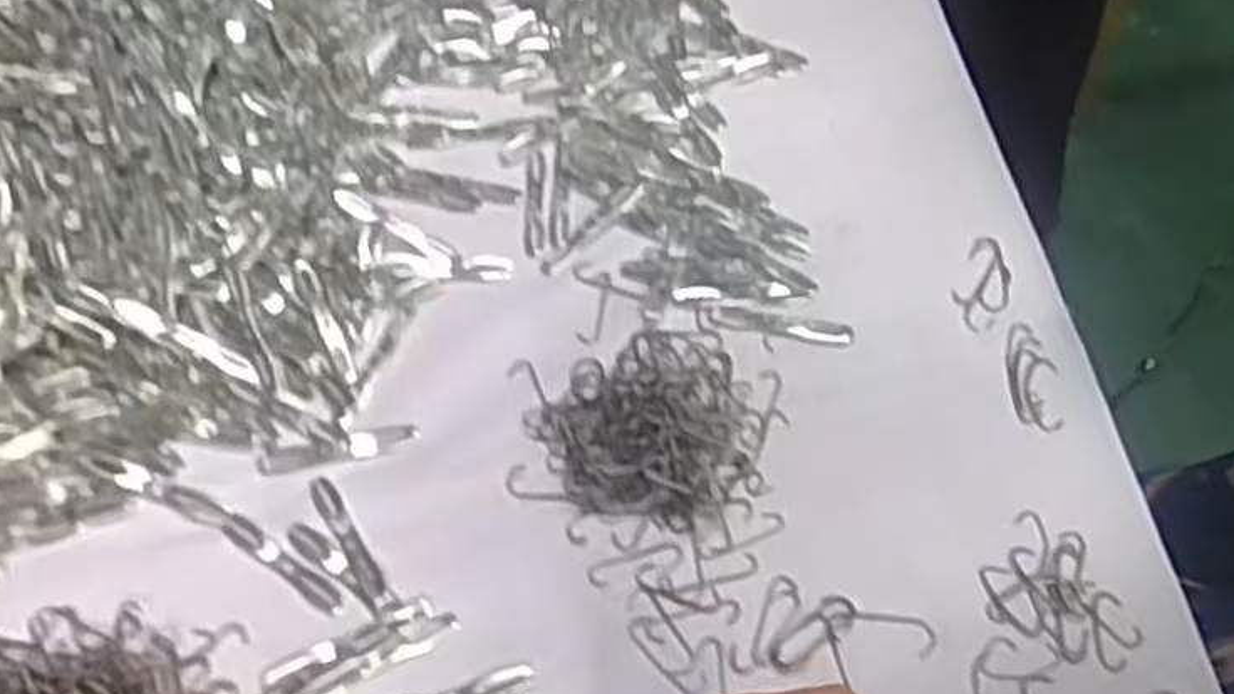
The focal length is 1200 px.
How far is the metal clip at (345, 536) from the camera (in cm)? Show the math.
Edges: (312, 482), (380, 607)
Physical size ~ 6.2 cm
Size in the image = sqrt((380 - 312)**2 + (607 - 482)**2) = 142 px
Distance = focal length * physical size / size in the image = 1200 * 6.2 / 142 = 52.4 cm
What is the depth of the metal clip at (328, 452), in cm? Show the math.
Edges: (257, 465), (417, 436)
Physical size ~ 7.4 cm
Size in the image = sqrt((417 - 257)**2 + (465 - 436)**2) = 163 px
Distance = focal length * physical size / size in the image = 1200 * 7.4 / 163 = 54.5 cm
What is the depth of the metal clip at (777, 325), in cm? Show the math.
Edges: (701, 311), (853, 341)
Physical size ~ 7.6 cm
Size in the image = sqrt((853 - 701)**2 + (341 - 311)**2) = 155 px
Distance = focal length * physical size / size in the image = 1200 * 7.6 / 155 = 58.8 cm
